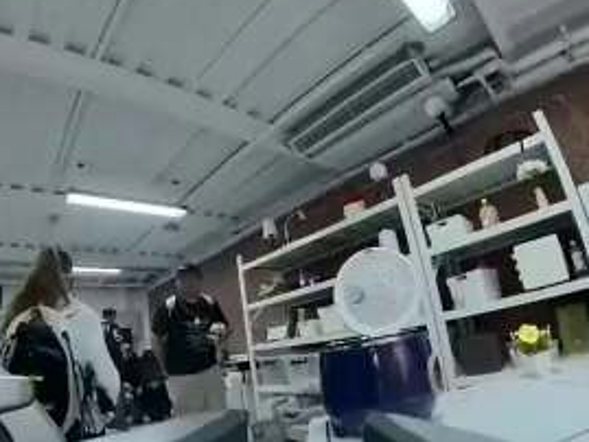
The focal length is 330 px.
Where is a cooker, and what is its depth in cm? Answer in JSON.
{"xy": [377, 375], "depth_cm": 65.0}
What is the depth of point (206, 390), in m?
2.311
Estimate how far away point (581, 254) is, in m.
1.502
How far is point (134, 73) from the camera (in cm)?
186.1
